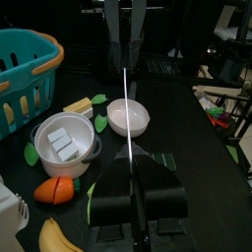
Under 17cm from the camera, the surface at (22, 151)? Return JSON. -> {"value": false}
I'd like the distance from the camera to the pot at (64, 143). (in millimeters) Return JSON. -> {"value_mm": 339}
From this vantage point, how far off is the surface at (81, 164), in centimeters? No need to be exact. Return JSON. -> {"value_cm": 31}
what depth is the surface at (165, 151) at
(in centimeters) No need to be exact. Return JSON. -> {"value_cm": 44}
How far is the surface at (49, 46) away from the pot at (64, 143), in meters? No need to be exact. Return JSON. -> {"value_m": 0.23}
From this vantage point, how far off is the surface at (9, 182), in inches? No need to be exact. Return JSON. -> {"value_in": 12}
